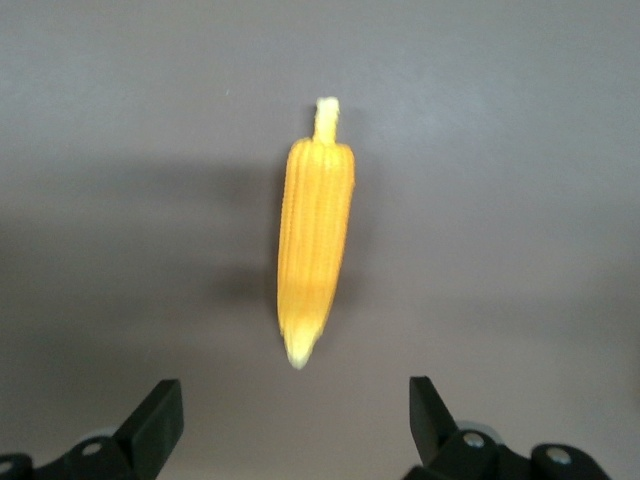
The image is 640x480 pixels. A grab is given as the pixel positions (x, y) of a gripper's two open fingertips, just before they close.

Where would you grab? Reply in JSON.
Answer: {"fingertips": [[268, 235], [357, 246]]}

